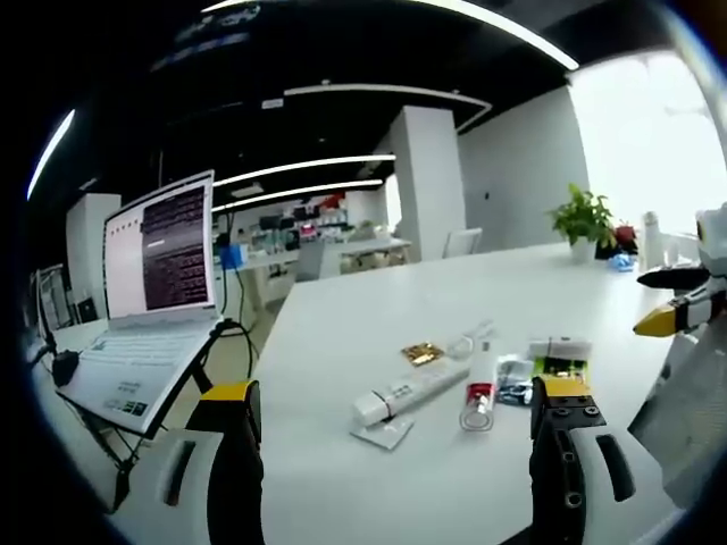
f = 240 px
farther from camera (point (x=452, y=203) vs point (x=427, y=372)):
point (x=452, y=203)
sensor-to-point (x=267, y=321) distance:
2.62m
camera range to point (x=468, y=145):
3.19m
farther item, point (x=450, y=95) vs point (x=452, y=183):
point (x=452, y=183)
real distance point (x=452, y=203) to point (x=450, y=95):
1.41m
